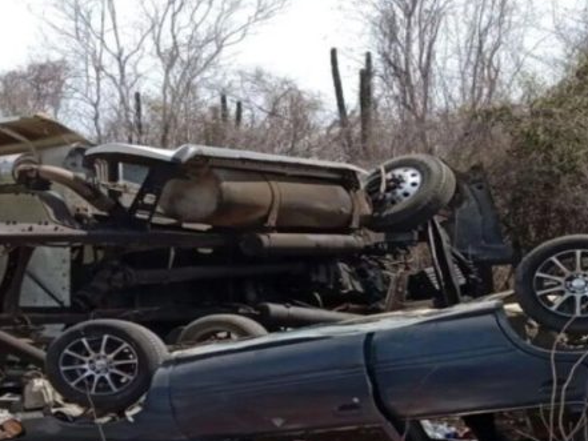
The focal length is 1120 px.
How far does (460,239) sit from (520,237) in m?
3.35

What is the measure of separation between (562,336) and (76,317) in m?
3.75

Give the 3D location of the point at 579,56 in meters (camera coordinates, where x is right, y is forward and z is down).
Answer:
(3.59, 14.21, -2.07)

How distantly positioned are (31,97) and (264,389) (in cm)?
2904

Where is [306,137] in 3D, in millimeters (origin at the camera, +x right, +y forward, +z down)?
(240, 22503, -1660)

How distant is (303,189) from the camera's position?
7.93 metres

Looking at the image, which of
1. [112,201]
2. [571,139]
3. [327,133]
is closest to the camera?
[112,201]

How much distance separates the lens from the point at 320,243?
8.13m

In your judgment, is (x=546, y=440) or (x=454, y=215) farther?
(x=454, y=215)

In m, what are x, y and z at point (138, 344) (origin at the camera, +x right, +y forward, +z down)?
(-0.65, 4.65, 0.52)

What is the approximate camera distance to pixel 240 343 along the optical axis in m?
4.53

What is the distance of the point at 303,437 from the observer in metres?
4.41

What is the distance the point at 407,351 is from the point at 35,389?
5.64 ft

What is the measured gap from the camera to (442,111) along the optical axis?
19.2m

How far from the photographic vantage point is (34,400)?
191 inches

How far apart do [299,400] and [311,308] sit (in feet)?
11.8

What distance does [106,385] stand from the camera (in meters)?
4.64

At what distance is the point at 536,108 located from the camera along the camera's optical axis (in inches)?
519

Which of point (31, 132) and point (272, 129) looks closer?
point (31, 132)

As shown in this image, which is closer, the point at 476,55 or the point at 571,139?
the point at 571,139

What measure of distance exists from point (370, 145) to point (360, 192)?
10365 millimetres

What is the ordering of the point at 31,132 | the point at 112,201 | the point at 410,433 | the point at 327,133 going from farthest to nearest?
the point at 327,133 → the point at 31,132 → the point at 112,201 → the point at 410,433

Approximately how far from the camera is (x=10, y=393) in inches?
276
